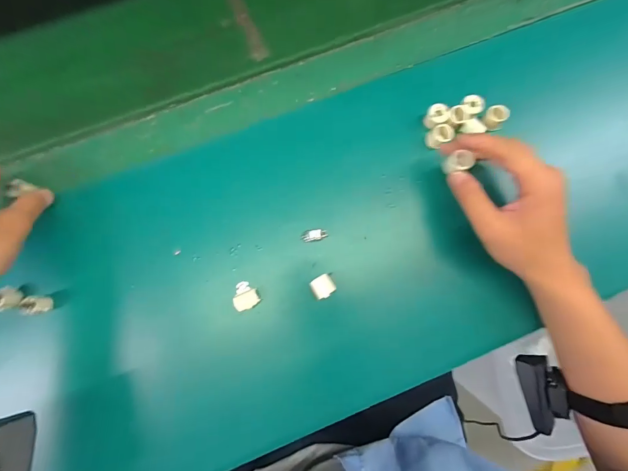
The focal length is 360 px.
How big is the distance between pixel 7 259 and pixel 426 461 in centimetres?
40.1

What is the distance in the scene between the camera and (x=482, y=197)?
1.032ft

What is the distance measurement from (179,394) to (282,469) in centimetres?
16.6

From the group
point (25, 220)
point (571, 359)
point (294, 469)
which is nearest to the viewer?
point (25, 220)

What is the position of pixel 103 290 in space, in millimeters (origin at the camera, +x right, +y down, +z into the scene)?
(-223, 58, 380)

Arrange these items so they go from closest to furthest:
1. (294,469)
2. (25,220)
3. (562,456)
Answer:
(25,220)
(294,469)
(562,456)

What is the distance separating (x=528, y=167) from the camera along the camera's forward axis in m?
0.29

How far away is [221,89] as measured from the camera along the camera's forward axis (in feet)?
1.24

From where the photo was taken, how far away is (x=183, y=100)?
378 mm

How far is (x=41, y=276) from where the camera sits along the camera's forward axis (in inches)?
13.85

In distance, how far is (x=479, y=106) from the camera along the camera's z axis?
1.210ft

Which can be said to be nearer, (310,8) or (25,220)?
(25,220)

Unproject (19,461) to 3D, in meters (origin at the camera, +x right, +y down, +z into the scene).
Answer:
(-0.200, 0.153, 0.243)

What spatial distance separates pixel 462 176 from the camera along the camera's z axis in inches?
12.68

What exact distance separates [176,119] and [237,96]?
69 millimetres

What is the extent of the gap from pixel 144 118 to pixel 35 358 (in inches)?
11.56

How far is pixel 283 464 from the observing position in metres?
0.45

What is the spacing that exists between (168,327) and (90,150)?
0.669ft

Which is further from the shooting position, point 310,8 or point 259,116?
point 310,8

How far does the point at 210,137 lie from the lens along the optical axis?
1.238ft

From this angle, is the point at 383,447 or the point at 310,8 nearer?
the point at 383,447

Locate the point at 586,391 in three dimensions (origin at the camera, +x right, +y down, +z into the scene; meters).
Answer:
(0.243, 0.140, 0.320)

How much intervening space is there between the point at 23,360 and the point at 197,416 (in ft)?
0.65
